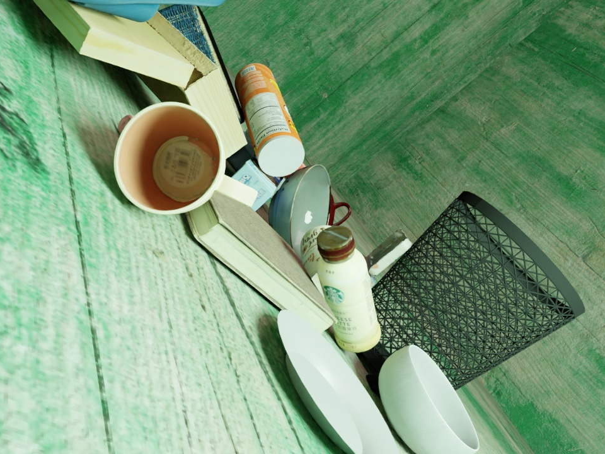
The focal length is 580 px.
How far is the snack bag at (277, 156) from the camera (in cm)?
90.3
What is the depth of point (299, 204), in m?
0.80
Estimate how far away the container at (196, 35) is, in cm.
86.7
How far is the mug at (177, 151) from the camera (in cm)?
48.0
